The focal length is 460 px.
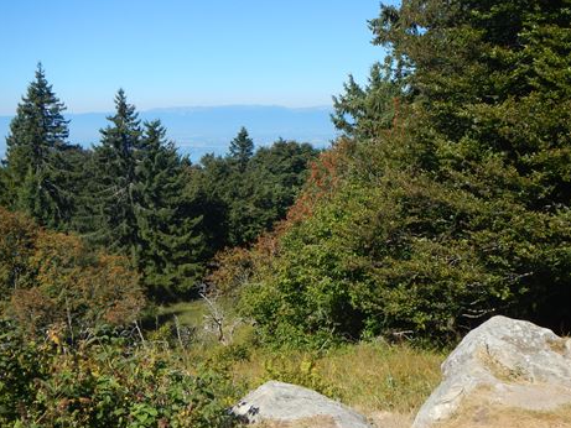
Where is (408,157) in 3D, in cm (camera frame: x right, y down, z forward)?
(332, -153, 1225)

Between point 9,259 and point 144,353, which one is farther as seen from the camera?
point 9,259

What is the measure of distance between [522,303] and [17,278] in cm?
2246

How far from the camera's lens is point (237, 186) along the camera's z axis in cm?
4834

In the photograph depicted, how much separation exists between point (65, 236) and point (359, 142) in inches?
658

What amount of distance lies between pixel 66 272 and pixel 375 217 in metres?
18.1

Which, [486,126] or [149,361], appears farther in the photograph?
[486,126]

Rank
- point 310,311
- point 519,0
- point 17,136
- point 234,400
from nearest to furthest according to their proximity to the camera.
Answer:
point 234,400, point 519,0, point 310,311, point 17,136

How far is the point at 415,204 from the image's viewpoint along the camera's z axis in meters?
11.4

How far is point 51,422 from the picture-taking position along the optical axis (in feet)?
14.1

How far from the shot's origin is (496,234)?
9.41 m

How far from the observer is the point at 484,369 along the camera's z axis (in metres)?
6.89

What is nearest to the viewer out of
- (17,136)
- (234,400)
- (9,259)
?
(234,400)

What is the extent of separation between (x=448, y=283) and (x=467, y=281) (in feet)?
1.28

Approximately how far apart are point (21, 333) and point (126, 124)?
34.9 meters

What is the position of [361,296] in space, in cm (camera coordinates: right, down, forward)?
(199, 214, 1207)

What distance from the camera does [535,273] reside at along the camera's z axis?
9888mm

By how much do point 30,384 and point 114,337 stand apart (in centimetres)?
104

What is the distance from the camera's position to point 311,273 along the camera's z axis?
13.7 meters

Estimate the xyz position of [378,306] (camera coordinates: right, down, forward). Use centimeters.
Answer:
(231, 227, 1142)

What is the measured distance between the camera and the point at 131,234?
3770cm

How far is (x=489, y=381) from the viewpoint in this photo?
6619mm

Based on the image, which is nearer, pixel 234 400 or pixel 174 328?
pixel 234 400
